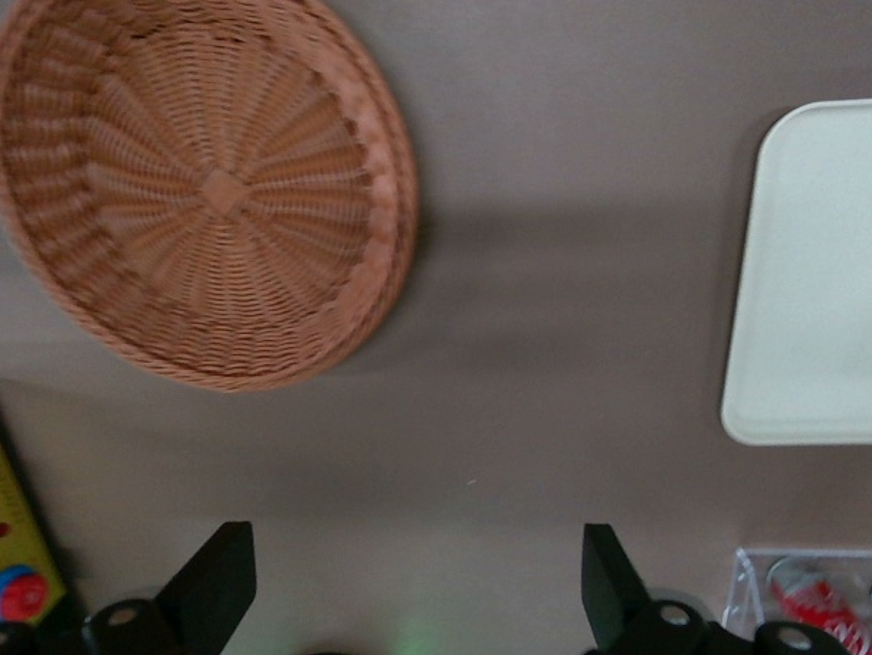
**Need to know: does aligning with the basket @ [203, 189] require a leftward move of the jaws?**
Yes.

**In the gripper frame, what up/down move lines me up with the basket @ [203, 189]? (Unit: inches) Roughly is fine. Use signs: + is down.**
-5

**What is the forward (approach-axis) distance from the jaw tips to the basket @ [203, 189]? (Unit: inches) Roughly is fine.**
11

